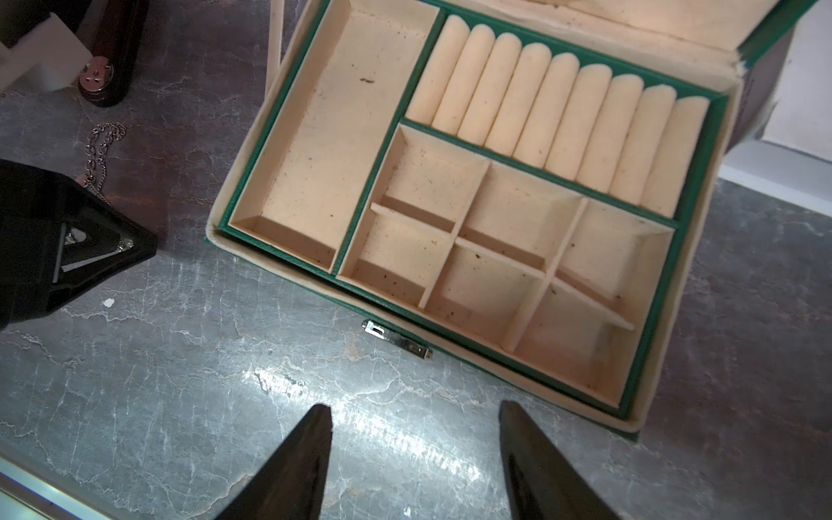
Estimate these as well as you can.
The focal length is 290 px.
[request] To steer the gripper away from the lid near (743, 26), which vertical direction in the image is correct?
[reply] down
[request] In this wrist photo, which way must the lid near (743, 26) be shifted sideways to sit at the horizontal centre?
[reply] left
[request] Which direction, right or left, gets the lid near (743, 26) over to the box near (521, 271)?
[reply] left
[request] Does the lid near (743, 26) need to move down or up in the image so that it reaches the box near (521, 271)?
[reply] down
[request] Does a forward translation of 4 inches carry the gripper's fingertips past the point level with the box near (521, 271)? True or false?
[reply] True.
